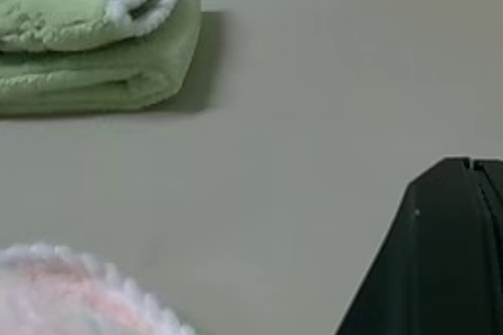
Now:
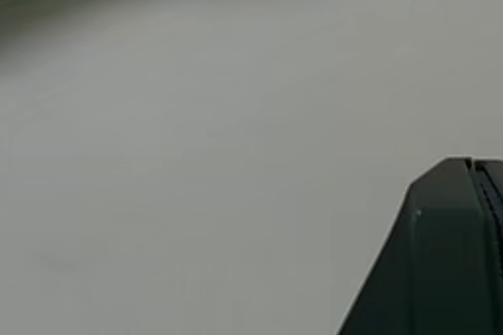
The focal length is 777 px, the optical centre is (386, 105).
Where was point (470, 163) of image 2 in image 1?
on the gripper
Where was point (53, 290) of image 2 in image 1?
out of view
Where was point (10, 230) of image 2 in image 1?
out of view
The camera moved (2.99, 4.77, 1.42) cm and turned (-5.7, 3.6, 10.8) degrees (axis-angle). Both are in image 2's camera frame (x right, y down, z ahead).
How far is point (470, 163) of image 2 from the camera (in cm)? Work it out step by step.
Same point in image 1: it moves with the camera, so can't triangulate
Estimated depth: about 8.9 cm
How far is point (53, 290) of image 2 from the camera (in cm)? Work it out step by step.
Same point in image 1: out of view, so can't triangulate
Estimated depth: about 21.7 cm
